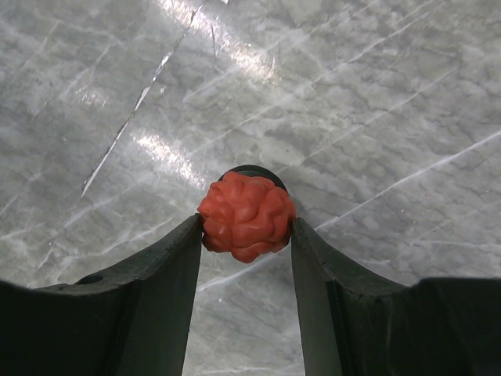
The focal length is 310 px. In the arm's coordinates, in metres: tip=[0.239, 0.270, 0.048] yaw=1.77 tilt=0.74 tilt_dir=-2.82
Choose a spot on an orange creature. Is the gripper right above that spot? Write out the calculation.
Orange creature: at (247, 213)
Going straight down, the gripper lands at: (245, 224)
Gap right in the picture ~ 0.004 m
Gap up in the picture ~ 0.010 m
Picture right, in the arm's axes = (cos(yaw), sin(yaw)) = (cos(1.77), sin(1.77)) = (-0.198, 0.980)
Picture up, in the arm's axes = (-sin(yaw), cos(yaw)) = (-0.980, -0.198)
Move = gap right * picture right + gap up * picture up = 0.004 * (-0.198, 0.980) + 0.010 * (-0.980, -0.198) = (-0.011, 0.002) m
Goal = tip + move = (0.239, 0.270) + (-0.011, 0.002) = (0.228, 0.272) m
Distance to move = sqrt((-0.011)**2 + 0.002**2) = 0.011 m
Lined up (within 0.02 m)? 0.011 < 0.02, so yes
